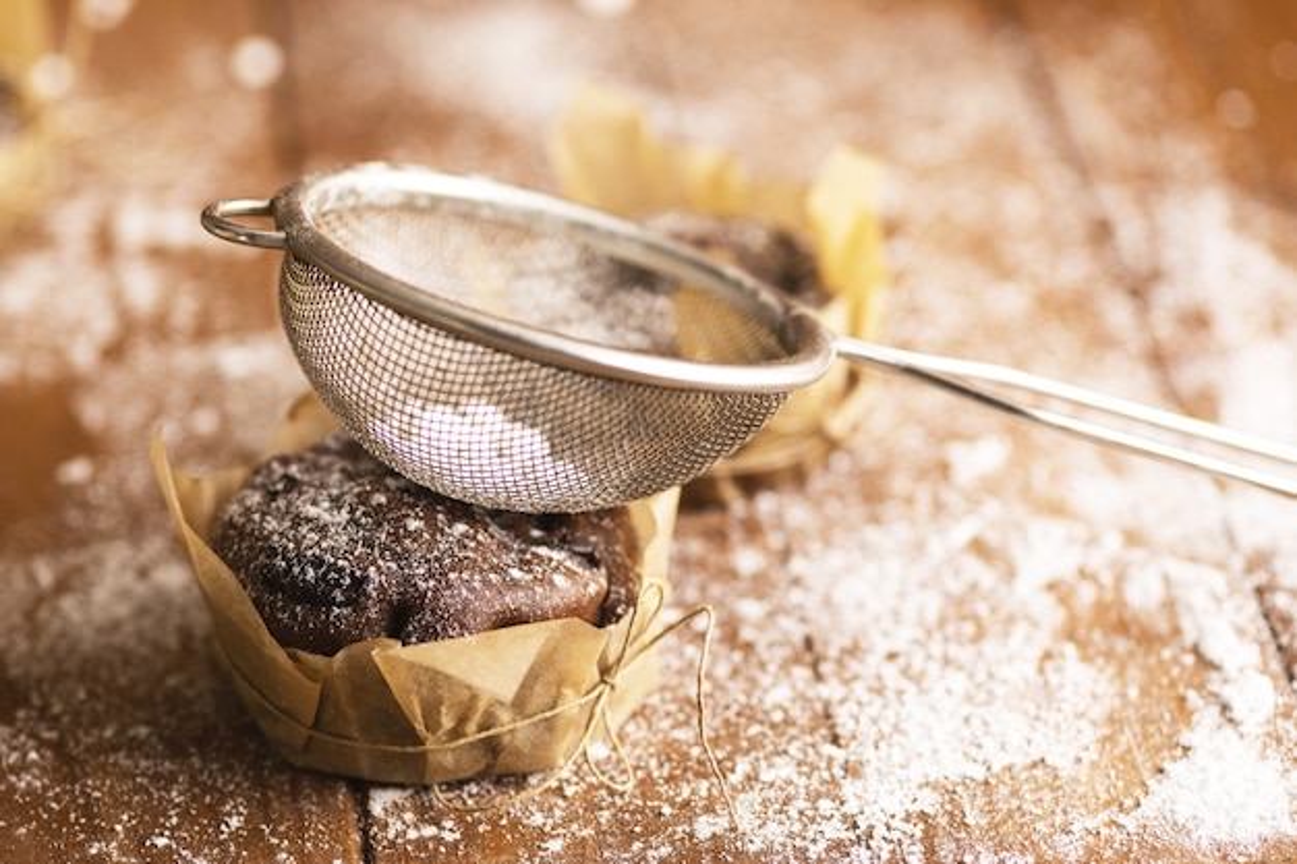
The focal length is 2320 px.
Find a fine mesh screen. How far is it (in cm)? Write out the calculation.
Position in the image: (508, 392)
Edge pixels: (280, 301), (761, 421)
Apparent size = sqrt((761 - 280)^2 + (421 - 301)^2) = 496 px
Physical size: about 8.0 cm
Depth = focal length * physical size / apparent size = 2320 * 8.0 / 496 = 37.4 cm
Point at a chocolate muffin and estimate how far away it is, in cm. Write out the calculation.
Position in the image: (407, 554)
Edge pixels: (212, 537), (635, 579)
Apparent size = sqrt((635 - 212)^2 + (579 - 537)^2) = 425 px
Physical size: about 6.8 cm
Depth = focal length * physical size / apparent size = 2320 * 6.8 / 425 = 37.1 cm
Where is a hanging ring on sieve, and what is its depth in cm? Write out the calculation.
Position in the image: (237, 228)
Edge pixels: (204, 212), (282, 235)
Apparent size = sqrt((282 - 204)^2 + (235 - 212)^2) = 81 px
Physical size: about 1.3 cm
Depth = focal length * physical size / apparent size = 2320 * 1.3 / 81 = 37.2 cm
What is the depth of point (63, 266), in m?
0.492
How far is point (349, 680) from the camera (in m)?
0.362
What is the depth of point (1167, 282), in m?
0.503
